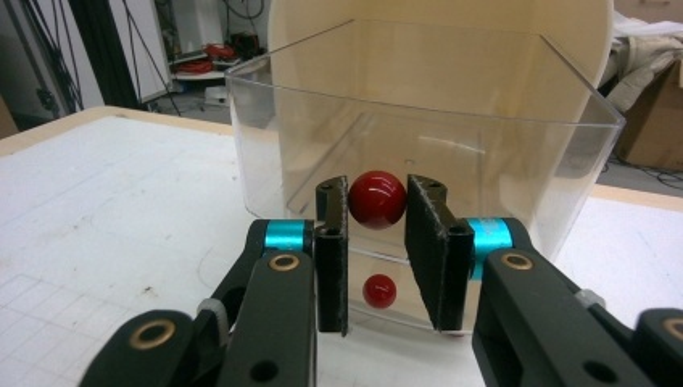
> Locate a smaller red ball and estimate the distance from the camera (inches).
<379, 291>, 6.9 inches
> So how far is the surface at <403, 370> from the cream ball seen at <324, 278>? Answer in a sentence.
I don't see any cream ball in this image.
> Estimate the camera's range to the surface at <160, 255>. Tell me briefly.
About 10.7 inches.
> I want the one farther from the camera, the surface at <356, 353> or the surface at <86, 71>. Answer in a sentence.
I'd go with the surface at <86, 71>.
